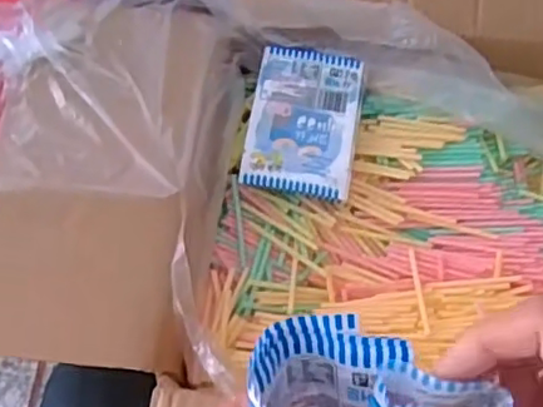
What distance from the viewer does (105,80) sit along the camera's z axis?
44.7 centimetres

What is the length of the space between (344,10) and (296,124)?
0.082 metres

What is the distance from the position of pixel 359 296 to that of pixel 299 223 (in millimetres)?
63

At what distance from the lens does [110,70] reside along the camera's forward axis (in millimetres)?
452

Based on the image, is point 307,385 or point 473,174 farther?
point 473,174

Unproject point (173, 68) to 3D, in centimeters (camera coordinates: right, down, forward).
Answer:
(-6.2, -8.6, 45.3)

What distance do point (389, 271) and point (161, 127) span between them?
0.580ft

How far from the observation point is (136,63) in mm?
459

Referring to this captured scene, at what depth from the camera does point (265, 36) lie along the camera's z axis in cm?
49.7

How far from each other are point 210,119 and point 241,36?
8.3cm

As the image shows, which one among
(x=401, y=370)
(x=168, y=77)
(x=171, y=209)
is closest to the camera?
(x=401, y=370)

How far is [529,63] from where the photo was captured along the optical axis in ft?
1.596

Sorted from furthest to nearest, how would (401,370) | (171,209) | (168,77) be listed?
(168,77)
(171,209)
(401,370)

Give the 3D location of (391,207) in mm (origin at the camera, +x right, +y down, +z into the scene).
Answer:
(83, 3, 488)

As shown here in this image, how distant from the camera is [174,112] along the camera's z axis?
1.443 ft

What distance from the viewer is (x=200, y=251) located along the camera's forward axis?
1.428ft

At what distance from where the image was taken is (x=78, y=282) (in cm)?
38.8

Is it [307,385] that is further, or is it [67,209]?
[67,209]

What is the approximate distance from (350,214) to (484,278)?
0.099 meters

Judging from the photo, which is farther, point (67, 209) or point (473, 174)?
point (473, 174)

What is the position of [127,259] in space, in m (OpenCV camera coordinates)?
(-0.079, 0.031, 0.396)

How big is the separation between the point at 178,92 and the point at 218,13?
80 millimetres

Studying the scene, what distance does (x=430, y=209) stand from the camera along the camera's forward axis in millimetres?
485
